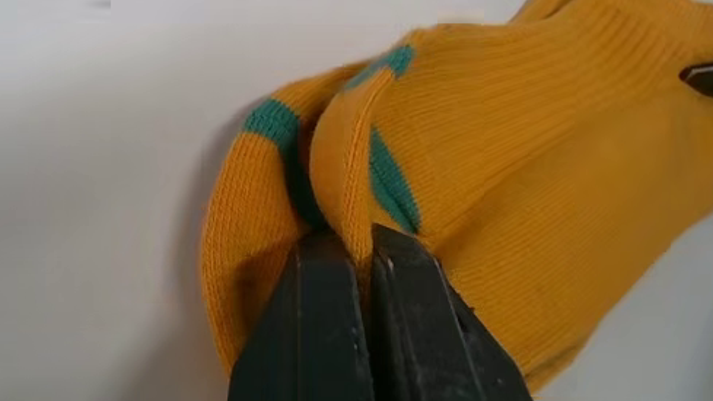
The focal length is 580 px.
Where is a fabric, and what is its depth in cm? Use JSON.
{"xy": [546, 149], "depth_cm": 14.8}
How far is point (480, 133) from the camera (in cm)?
13.4
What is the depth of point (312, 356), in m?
0.063
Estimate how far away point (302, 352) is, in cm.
6.3
